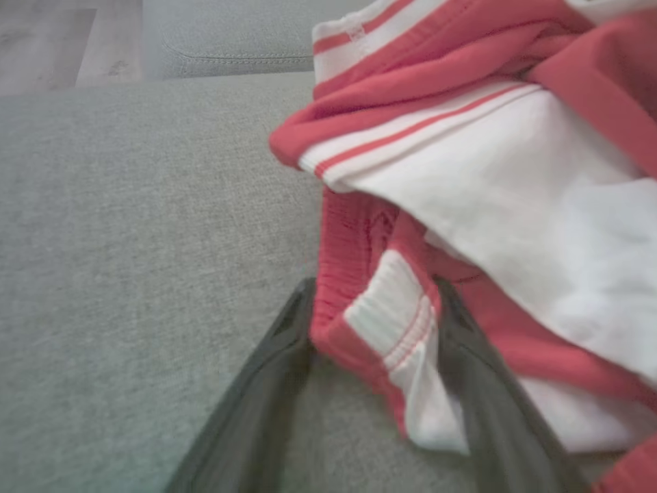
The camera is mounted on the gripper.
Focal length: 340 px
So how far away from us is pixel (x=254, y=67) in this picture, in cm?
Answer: 39.3 centimeters
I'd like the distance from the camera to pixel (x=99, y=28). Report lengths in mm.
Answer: 1292 millimeters
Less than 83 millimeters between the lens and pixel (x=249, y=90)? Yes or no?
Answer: no
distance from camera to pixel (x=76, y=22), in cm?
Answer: 134.3 centimeters
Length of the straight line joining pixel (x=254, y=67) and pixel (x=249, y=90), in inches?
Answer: 8.9 inches
